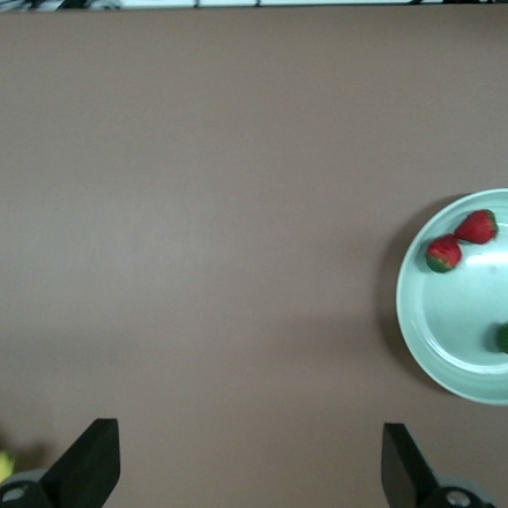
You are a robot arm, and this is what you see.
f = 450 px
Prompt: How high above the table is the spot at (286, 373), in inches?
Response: approx. 0.0 inches

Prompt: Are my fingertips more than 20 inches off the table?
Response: no

